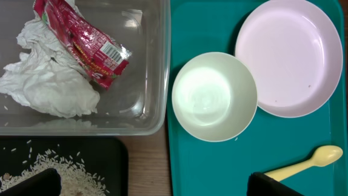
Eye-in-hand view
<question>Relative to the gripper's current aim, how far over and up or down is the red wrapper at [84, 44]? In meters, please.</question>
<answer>Left: 0.087 m, up: 0.037 m</answer>
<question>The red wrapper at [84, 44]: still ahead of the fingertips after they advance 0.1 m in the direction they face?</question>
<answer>Yes</answer>
